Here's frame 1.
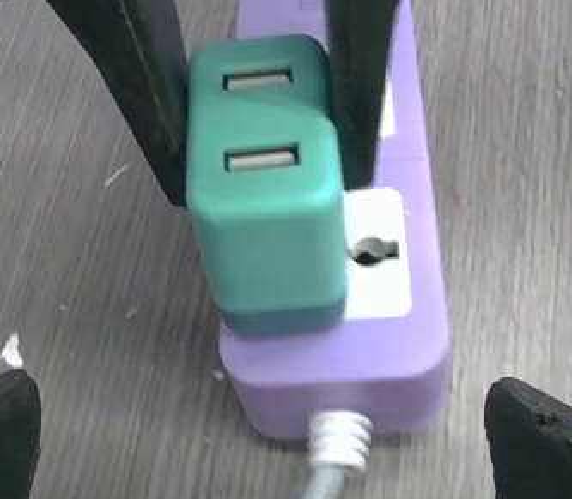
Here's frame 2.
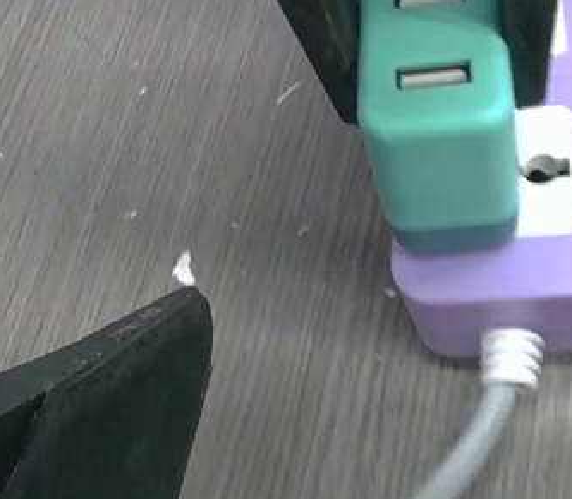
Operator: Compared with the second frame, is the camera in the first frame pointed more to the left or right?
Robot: right
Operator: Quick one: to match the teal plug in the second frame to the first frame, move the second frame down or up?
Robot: down
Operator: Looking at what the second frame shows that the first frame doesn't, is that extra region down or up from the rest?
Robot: down
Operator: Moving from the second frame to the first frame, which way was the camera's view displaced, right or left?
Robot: right
